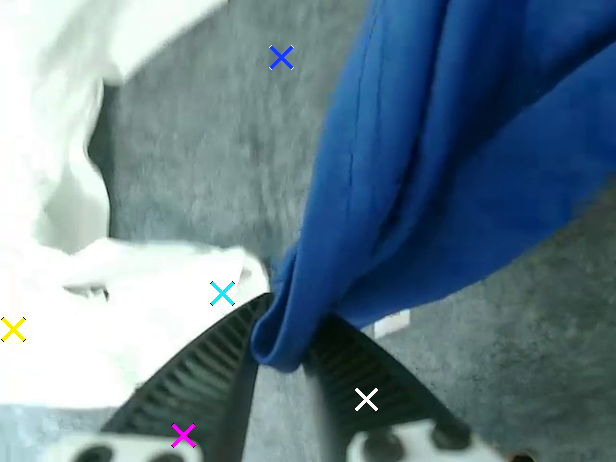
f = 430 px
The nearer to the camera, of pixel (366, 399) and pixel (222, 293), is pixel (366, 399).
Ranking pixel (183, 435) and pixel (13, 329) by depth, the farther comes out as pixel (13, 329).
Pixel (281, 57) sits 0.21 metres from the camera.
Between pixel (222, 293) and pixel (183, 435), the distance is 0.14 metres.
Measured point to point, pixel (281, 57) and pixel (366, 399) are 0.17 metres apart.
